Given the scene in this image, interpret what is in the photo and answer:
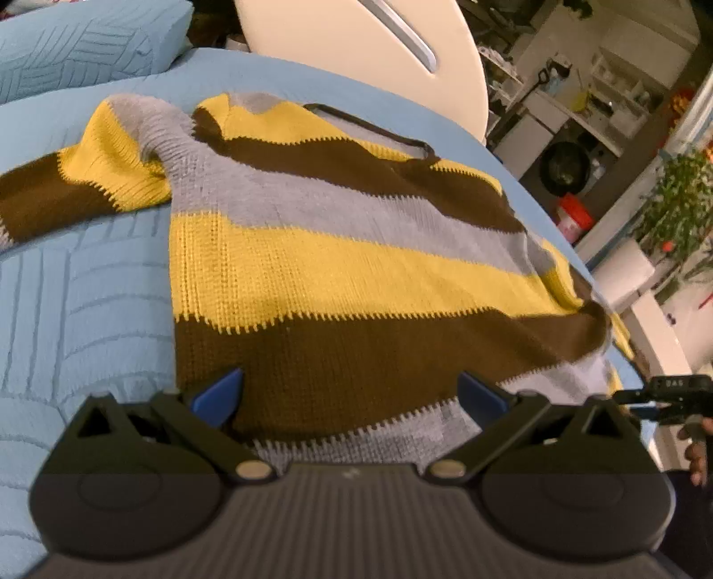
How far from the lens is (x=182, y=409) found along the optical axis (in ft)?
0.270

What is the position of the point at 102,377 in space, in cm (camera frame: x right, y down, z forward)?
(-11.3, 3.2, 11.7)

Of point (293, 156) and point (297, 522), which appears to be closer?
point (297, 522)

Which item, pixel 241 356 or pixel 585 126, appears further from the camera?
pixel 585 126

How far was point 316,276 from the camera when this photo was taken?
0.196m

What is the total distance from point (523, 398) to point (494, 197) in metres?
0.372

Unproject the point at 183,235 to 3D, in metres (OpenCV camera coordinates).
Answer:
(-0.093, -0.039, 0.164)

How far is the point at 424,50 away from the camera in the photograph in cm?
83.9

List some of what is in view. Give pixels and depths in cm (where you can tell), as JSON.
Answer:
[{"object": "knitted sweater", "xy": [338, 276], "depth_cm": 20.6}, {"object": "blue pillow", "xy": [79, 39]}, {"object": "cream curved board", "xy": [366, 58]}, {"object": "red bucket", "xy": [573, 214], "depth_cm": 233.4}, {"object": "green plant", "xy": [677, 214]}, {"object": "light blue quilted bedspread", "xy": [79, 312], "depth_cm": 12.6}]

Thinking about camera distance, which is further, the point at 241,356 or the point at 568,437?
the point at 241,356

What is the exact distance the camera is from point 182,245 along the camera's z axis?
0.162 metres

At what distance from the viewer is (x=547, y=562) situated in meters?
0.034

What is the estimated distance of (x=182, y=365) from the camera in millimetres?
129

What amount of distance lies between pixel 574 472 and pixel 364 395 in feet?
0.391

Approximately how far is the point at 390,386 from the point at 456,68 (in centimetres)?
118.8

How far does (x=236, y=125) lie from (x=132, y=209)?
155 millimetres

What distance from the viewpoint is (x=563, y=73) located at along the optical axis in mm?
2235

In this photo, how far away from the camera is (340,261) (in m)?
0.217
